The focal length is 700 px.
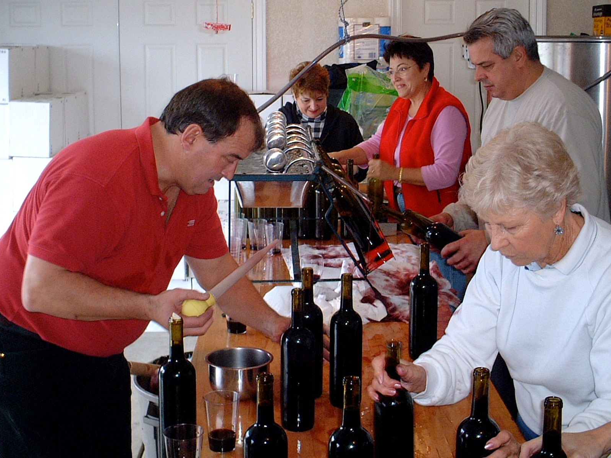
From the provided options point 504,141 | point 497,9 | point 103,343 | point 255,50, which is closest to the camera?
point 504,141

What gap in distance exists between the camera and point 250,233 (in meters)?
2.57

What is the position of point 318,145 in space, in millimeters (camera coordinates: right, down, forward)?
(54, -353, 2945)

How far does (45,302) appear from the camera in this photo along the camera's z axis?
155 centimetres

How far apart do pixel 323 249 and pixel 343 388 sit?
57.4 inches

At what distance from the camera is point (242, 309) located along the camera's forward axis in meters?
1.95

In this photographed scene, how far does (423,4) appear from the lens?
5.55 meters

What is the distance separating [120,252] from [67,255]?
218 mm

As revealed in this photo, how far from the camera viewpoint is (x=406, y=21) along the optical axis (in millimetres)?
5540

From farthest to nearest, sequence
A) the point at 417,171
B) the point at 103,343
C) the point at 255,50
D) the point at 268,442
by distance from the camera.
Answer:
the point at 255,50 > the point at 417,171 > the point at 103,343 > the point at 268,442

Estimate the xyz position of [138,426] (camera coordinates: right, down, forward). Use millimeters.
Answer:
(-887, 1049, 3684)

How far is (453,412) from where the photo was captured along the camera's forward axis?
1596mm

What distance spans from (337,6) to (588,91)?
6.74ft

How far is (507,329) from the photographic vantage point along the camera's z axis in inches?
64.2

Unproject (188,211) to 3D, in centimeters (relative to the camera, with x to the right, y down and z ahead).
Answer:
(-32, -5, 192)

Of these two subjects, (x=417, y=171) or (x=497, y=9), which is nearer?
(x=497, y=9)

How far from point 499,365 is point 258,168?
3.57ft

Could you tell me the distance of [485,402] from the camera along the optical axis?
1.25 metres

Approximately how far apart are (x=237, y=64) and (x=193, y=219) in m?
3.89

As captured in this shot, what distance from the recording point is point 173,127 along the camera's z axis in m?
1.70

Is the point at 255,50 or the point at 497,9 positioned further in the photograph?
the point at 255,50

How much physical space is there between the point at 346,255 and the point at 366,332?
1.76 ft

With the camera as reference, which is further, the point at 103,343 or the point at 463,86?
the point at 463,86
